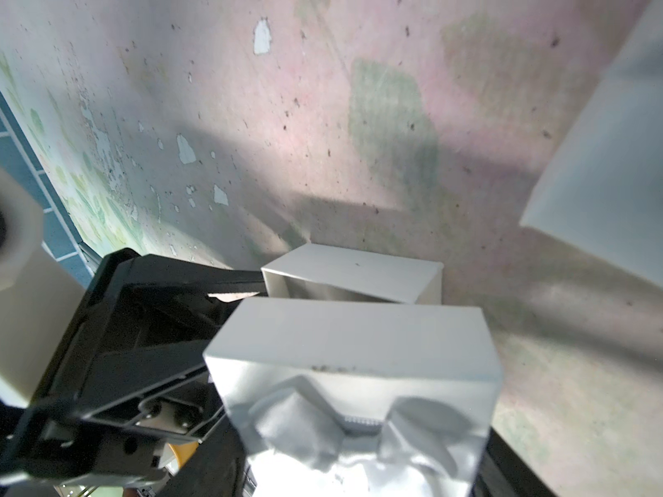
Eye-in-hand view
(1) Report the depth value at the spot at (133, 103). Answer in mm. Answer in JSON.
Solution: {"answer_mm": 204}
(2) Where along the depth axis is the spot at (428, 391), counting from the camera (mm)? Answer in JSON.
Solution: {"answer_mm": 60}
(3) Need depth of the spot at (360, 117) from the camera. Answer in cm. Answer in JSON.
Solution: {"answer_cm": 10.4}
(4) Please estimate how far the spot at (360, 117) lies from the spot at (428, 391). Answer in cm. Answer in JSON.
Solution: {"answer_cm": 8.7}
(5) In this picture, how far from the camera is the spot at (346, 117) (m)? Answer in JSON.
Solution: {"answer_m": 0.107}
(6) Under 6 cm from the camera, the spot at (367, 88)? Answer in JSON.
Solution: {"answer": false}
